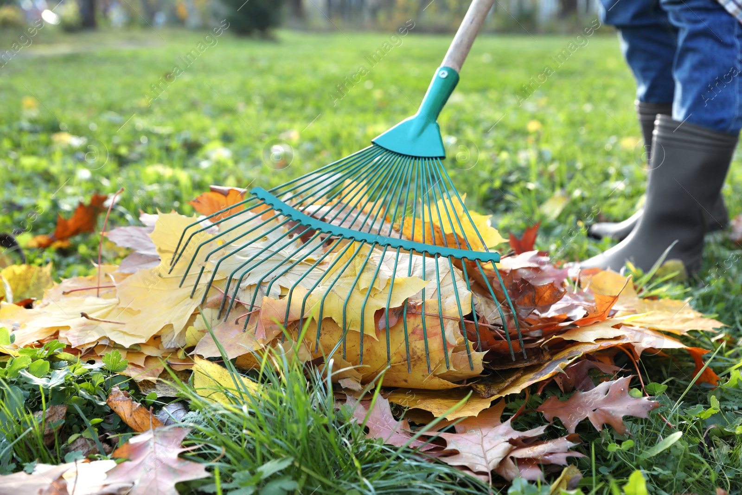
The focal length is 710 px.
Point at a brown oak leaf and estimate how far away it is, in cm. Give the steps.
Position in the image: (599, 406)
Edge pixels: (538, 410), (658, 403)
Span in the image = sqrt((658 - 538)^2 + (410 - 403)^2) = 120 px
Real span ≈ 12.8 cm
Depth = focal length * real span / span in the image = 710 * 12.8 / 120 = 75.7 cm
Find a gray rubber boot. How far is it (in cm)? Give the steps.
Position in the image: (630, 222)
Edge pixels: (622, 240), (659, 103)
Span in the image = sqrt((659 - 622)^2 + (240 - 103)^2) = 142 px
Real span ≈ 25.2 cm
Depth = focal length * real span / span in the image = 710 * 25.2 / 142 = 126.0 cm
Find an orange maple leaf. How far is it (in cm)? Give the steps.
Position in the image: (73, 224)
Edge pixels: (32, 247), (107, 197)
Span in the image = sqrt((107 - 32)^2 + (247 - 197)^2) = 90 px
Real span ≈ 15.6 cm
Depth = focal length * real span / span in the image = 710 * 15.6 / 90 = 123.1 cm
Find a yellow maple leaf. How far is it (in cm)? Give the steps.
Position in the image: (441, 401)
Edge pixels: (387, 397), (489, 406)
Span in the image = sqrt((489 - 387)^2 + (406 - 397)^2) = 102 px
Real span ≈ 11.1 cm
Depth = focal length * real span / span in the image = 710 * 11.1 / 102 = 77.3 cm
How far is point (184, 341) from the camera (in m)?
0.820
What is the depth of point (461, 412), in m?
0.742
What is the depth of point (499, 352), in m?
0.820
